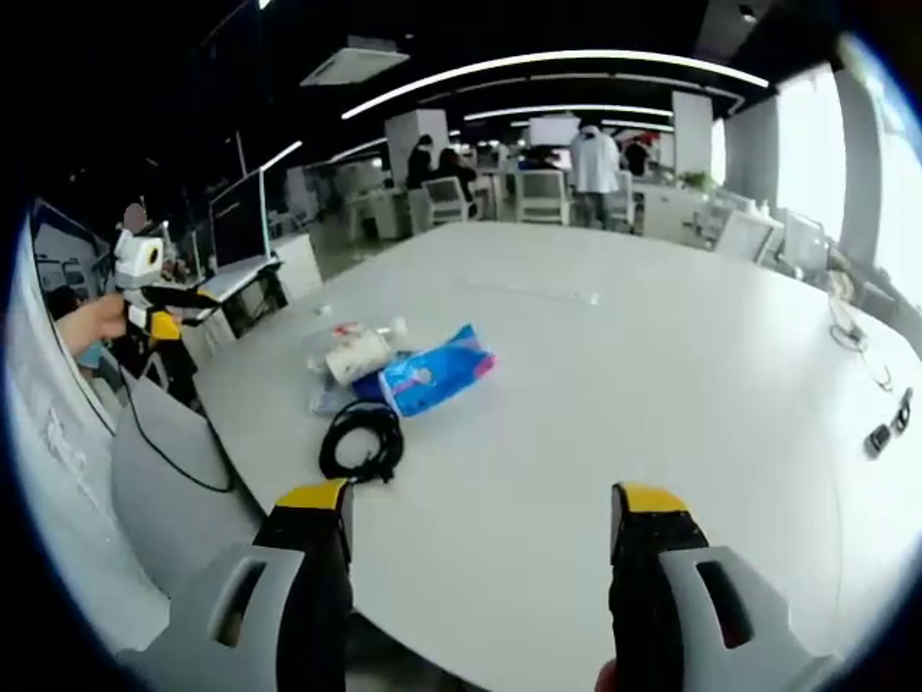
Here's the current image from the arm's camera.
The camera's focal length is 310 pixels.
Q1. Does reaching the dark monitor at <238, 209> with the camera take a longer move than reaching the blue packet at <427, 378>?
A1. Yes.

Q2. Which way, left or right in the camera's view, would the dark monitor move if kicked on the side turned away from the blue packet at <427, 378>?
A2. Right.

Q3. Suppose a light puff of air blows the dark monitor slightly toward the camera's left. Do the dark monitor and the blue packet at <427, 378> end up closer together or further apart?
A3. Further apart.

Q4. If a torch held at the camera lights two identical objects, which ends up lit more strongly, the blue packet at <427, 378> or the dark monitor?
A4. The blue packet.

